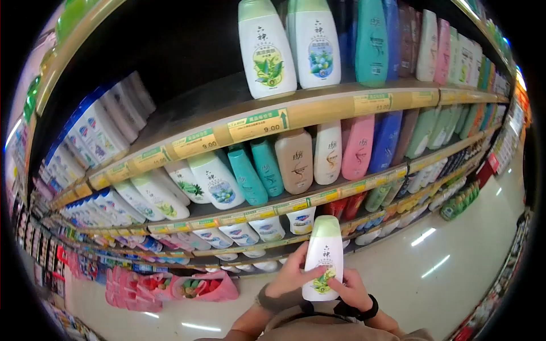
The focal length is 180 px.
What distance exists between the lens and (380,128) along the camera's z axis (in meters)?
0.345

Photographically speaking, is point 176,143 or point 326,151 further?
point 326,151

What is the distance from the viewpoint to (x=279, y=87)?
24.1 centimetres

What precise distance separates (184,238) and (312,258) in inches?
20.63

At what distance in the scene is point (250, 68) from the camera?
0.720 ft

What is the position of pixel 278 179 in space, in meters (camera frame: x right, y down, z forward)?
(0.018, 0.032, 0.424)

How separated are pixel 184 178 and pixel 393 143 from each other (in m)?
0.540

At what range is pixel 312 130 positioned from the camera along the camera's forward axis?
1.125 ft

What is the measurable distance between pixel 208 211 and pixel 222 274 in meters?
0.791

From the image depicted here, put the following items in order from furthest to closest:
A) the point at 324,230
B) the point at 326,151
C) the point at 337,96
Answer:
the point at 326,151 > the point at 324,230 > the point at 337,96

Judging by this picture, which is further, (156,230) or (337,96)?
(156,230)

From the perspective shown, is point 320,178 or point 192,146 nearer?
point 192,146

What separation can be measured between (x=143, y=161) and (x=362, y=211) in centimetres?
79.6

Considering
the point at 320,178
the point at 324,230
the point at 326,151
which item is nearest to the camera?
the point at 324,230

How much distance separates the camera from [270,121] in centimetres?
24.9

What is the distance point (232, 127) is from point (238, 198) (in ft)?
0.805

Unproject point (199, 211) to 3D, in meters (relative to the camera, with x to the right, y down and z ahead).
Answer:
(-0.214, 0.133, 0.474)

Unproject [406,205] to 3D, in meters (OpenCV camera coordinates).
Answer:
(0.801, 0.227, 0.787)

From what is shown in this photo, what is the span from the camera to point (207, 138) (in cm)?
25.3

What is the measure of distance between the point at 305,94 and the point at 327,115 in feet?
0.155

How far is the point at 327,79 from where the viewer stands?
241mm

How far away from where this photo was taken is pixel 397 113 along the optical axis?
0.989 feet

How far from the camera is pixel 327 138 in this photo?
1.133 ft
